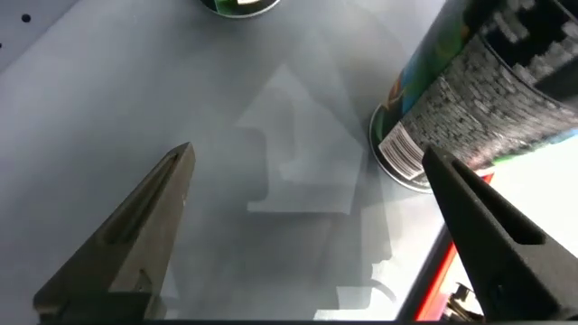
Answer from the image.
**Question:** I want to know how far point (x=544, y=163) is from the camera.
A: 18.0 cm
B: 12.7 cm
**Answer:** A

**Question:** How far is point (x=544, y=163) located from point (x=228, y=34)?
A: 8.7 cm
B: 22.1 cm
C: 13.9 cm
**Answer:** B

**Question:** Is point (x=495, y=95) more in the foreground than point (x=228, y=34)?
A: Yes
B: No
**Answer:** A

